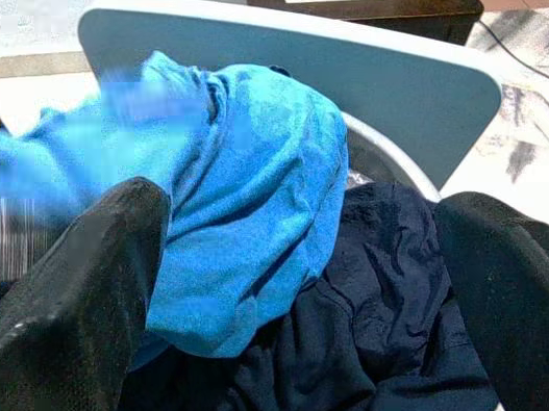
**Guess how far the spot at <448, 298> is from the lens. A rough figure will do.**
25 centimetres.

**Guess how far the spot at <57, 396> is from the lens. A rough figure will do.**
6 centimetres.

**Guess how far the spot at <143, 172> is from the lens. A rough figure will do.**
20 centimetres.

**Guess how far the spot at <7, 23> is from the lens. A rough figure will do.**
112 centimetres.

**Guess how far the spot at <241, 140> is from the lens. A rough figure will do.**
24 centimetres.

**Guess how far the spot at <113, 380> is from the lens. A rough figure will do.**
8 centimetres.

